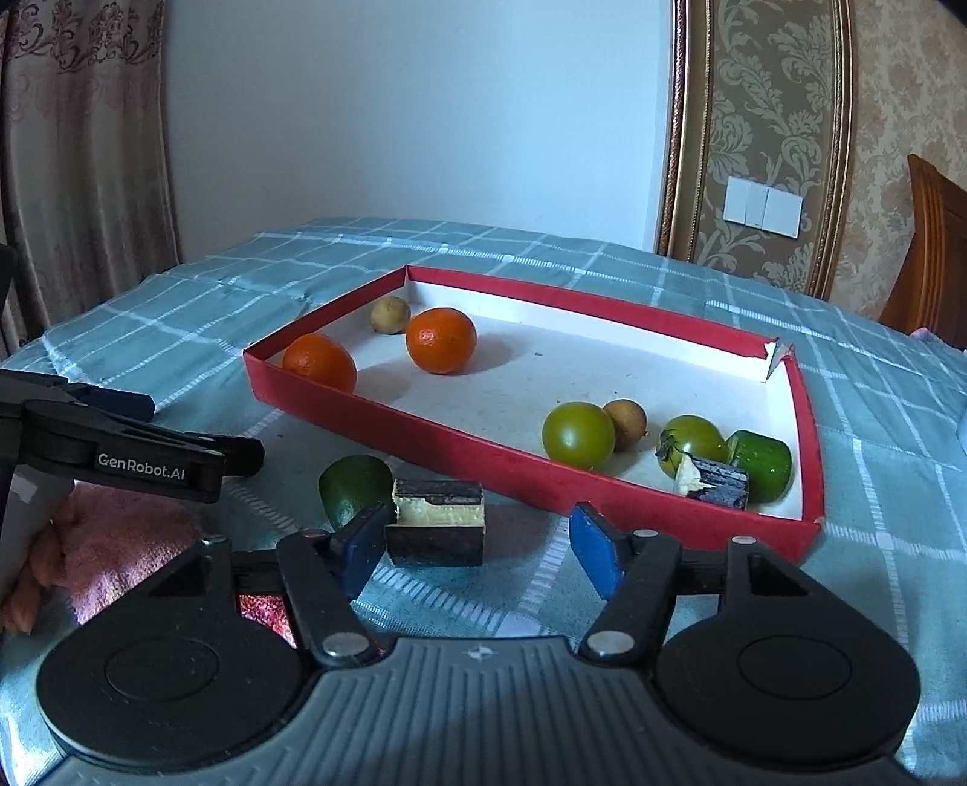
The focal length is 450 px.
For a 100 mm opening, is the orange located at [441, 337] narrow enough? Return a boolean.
True

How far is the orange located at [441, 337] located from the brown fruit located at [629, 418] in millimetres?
121 mm.

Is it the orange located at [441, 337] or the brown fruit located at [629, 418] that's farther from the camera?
The orange.

